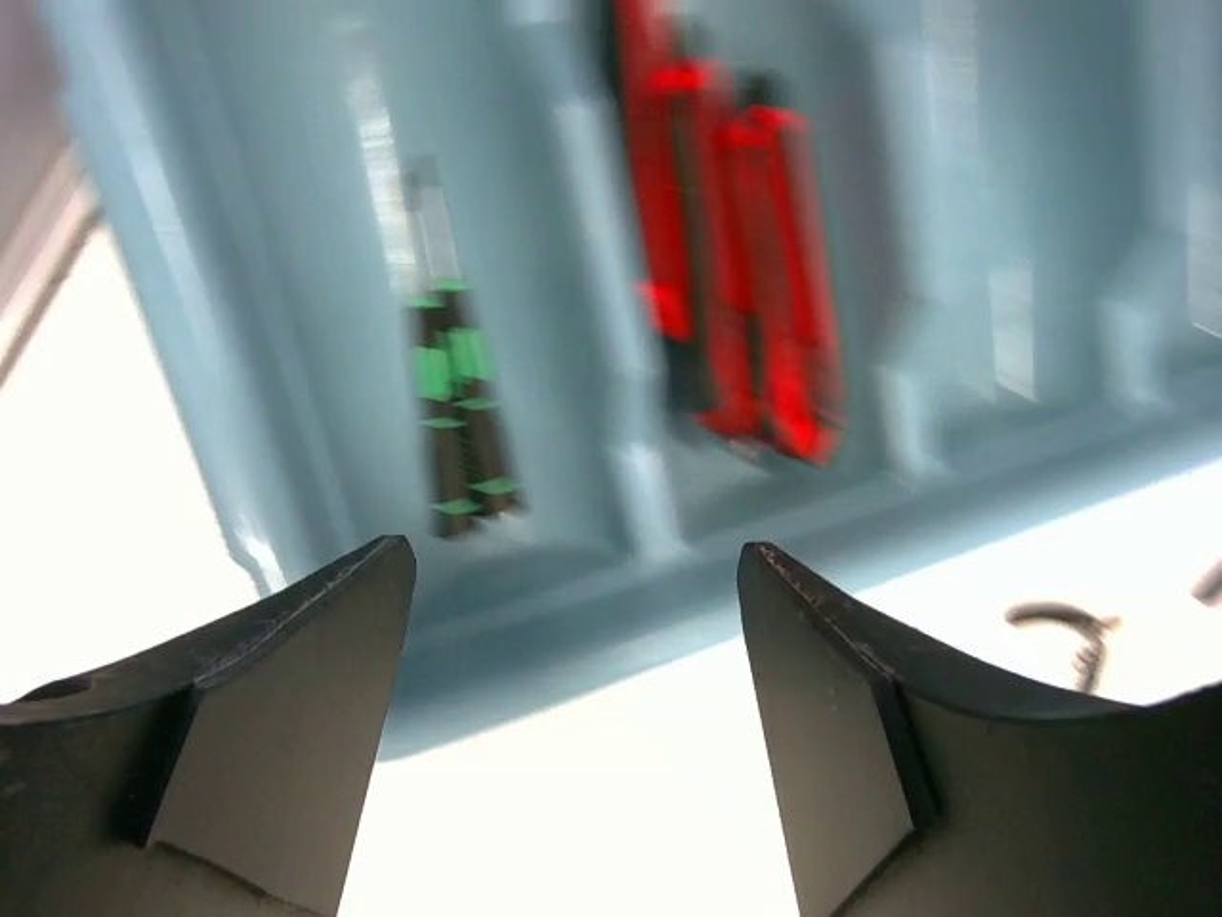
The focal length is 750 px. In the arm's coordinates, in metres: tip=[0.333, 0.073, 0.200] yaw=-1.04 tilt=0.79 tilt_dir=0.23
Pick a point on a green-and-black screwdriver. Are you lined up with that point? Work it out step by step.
Green-and-black screwdriver: pixel (453, 413)
Going straight down, the gripper lands at: (476, 456)
Gap right in the image ≈ -0.009 m
Gap up in the image ≈ 0.018 m
Image right, in the arm's axes = (cos(yaw), sin(yaw)) = (cos(-1.04), sin(-1.04)) = (0.506, -0.862)
Image up, in the arm's axes = (-sin(yaw), cos(yaw)) = (0.862, 0.506)
Move = gap right × image right + gap up × image up = -0.009 × (0.506, -0.862) + 0.018 × (0.862, 0.506) = (0.011, 0.017) m
New position = tip + move = (0.333, 0.073) + (0.011, 0.017) = (0.344, 0.090) m
Distance to move = √(0.011² + 0.017²) = 0.02025 m
Lined up (within 0.02 m)? 0.02025 ≥ 0.02, so no
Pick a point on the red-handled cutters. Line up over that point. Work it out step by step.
Red-handled cutters: pixel (741, 287)
Going straight down, the gripper lands at: (476, 456)
Gap right in the image ≈ 0.102 m
Gap up in the image ≈ 0.069 m
Image right, in the arm's axes = (cos(yaw), sin(yaw)) = (cos(-1.04), sin(-1.04)) = (0.506, -0.862)
Image up, in the arm's axes = (-sin(yaw), cos(yaw)) = (0.862, 0.506)
Move = gap right × image right + gap up × image up = 0.102 × (0.506, -0.862) + 0.069 × (0.862, 0.506) = (0.111, -0.053) m
New position = tip + move = (0.333, 0.073) + (0.111, -0.053) = (0.444, 0.020) m
Distance to move = √(0.111² + (-0.053)²) = 0.123 m
Lined up already (within 0.02 m)? 0.123 ≥ 0.02, so no
